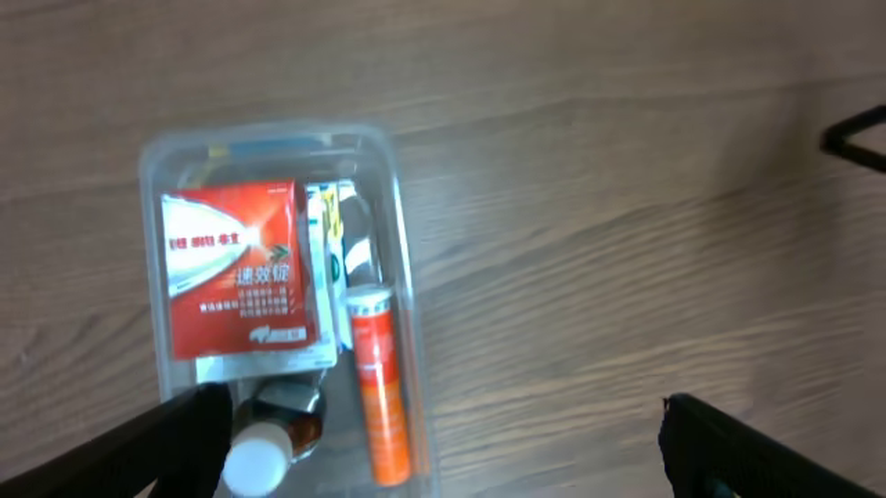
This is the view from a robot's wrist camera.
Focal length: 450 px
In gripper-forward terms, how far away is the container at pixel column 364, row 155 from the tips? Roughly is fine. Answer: approximately 270 millimetres
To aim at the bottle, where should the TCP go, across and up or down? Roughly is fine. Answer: left: 86 millimetres, down: 108 millimetres
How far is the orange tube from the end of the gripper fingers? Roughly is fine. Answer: approximately 213 millimetres
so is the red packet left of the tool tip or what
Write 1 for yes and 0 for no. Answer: 1
